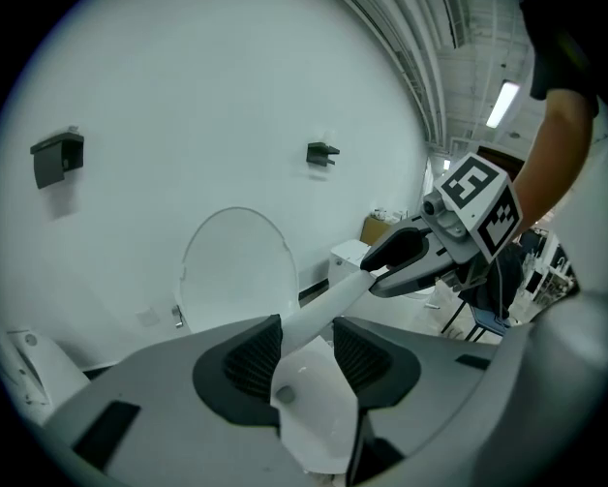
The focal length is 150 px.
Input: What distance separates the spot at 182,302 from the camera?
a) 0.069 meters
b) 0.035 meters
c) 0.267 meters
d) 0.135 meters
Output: c
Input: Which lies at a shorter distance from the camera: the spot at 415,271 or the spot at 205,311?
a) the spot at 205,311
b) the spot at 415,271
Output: b
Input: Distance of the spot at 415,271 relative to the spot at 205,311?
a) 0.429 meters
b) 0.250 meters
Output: a
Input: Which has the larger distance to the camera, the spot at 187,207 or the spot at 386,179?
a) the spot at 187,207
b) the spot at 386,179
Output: b
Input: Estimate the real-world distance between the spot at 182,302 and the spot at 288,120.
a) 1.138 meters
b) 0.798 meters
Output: b
